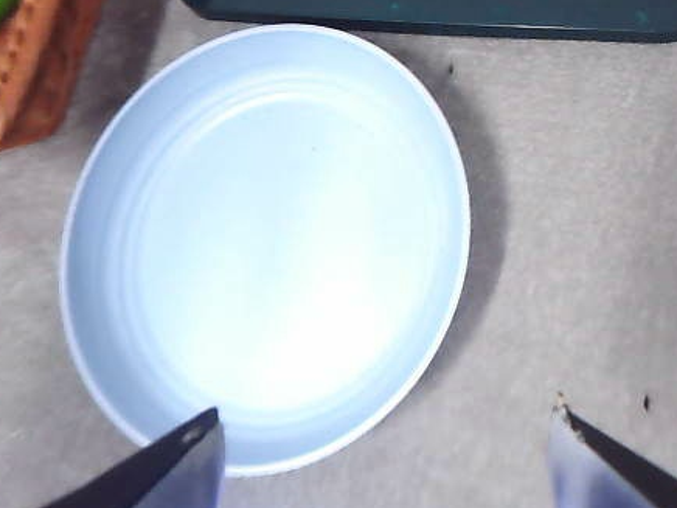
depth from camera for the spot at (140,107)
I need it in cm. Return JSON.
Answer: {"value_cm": 34.9}
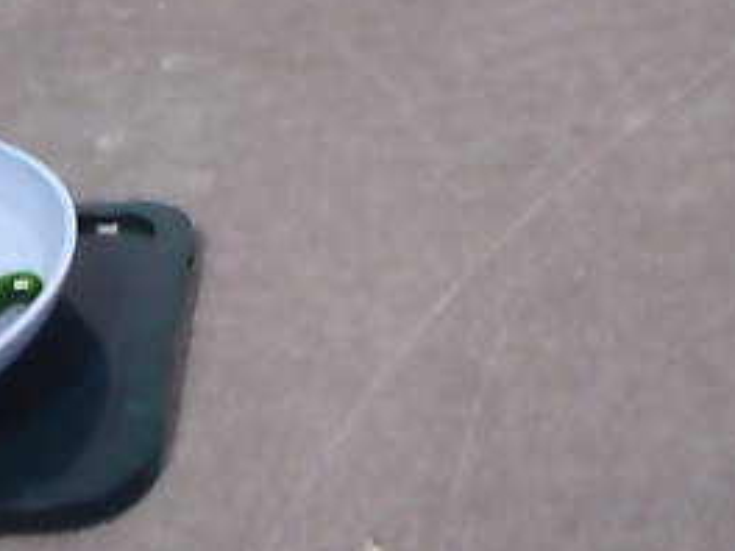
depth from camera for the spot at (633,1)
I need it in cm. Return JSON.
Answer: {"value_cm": 61.5}
